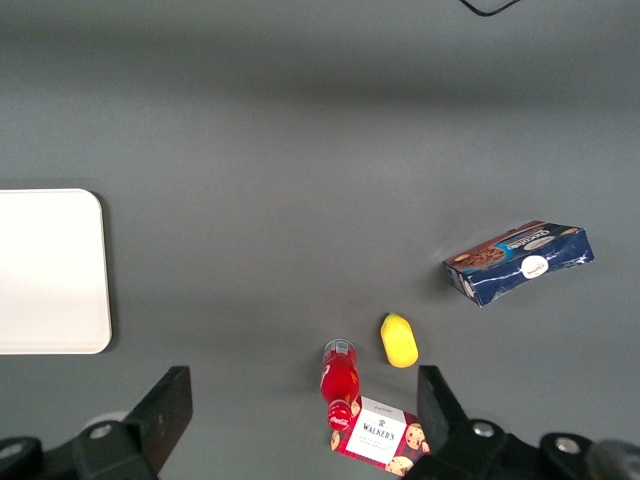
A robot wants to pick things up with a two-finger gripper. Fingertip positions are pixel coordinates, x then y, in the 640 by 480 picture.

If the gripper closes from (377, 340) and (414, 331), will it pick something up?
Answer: Yes

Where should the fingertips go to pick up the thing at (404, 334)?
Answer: [[376, 343], [417, 332]]

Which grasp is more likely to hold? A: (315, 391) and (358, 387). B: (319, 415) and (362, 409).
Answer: B

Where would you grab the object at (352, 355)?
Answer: [[319, 398], [359, 397]]

